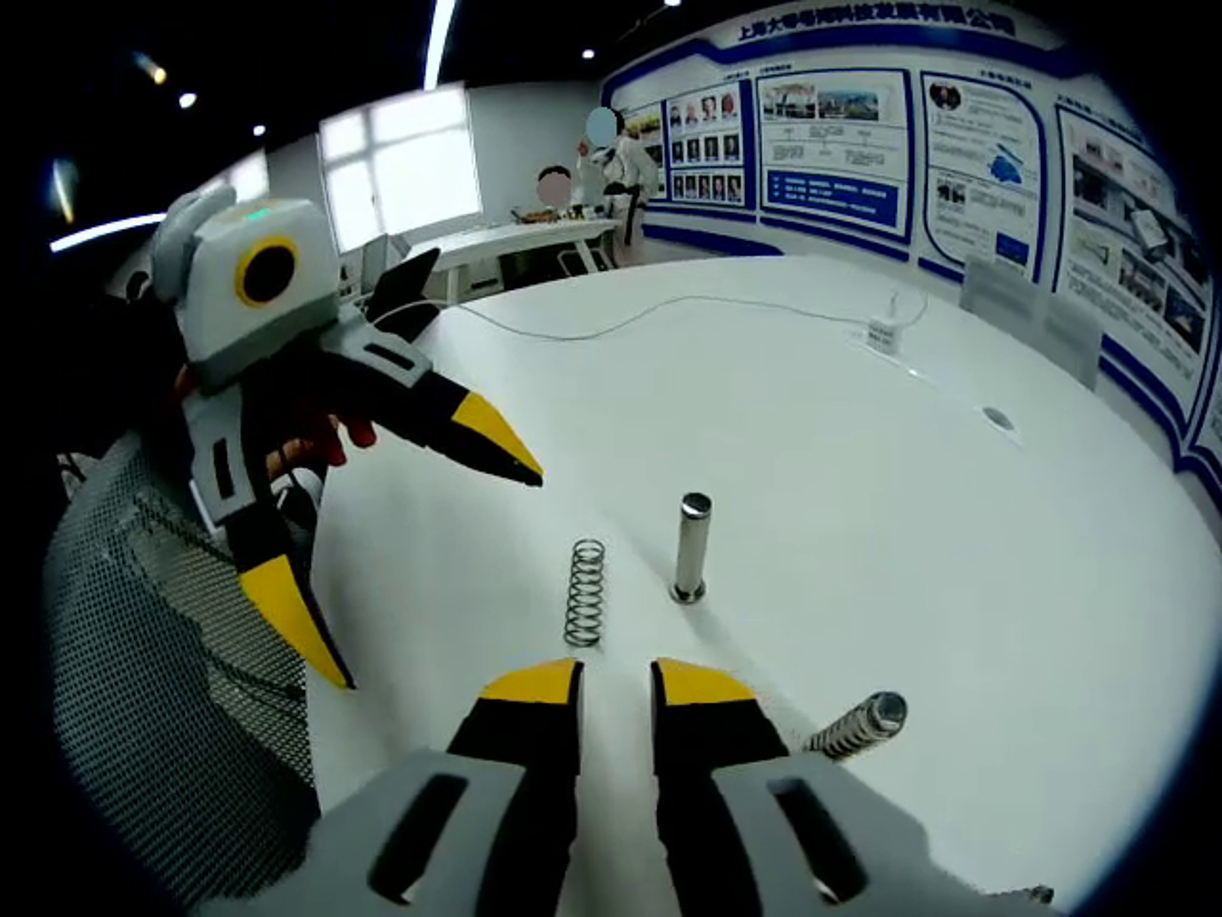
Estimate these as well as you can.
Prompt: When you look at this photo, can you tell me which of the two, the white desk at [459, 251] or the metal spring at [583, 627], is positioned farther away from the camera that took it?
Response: white desk

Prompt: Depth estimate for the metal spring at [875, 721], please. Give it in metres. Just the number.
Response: 0.079

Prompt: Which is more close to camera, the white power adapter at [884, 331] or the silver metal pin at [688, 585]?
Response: silver metal pin

